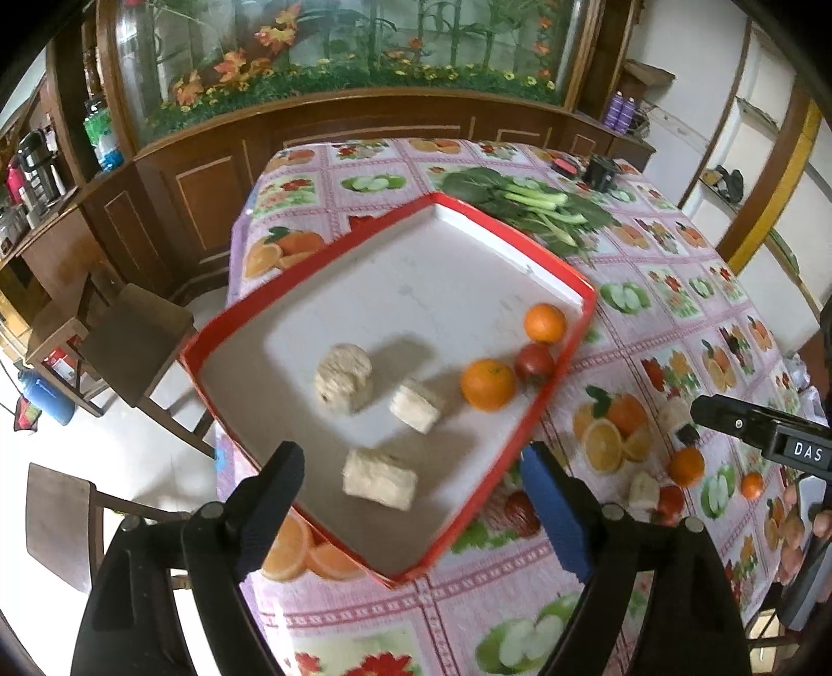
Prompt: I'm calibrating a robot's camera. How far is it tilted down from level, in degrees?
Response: 55 deg.

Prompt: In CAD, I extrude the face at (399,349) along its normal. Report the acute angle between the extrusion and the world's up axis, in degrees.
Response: 2 deg.

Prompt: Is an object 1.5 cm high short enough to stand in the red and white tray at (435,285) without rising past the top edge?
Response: Yep.

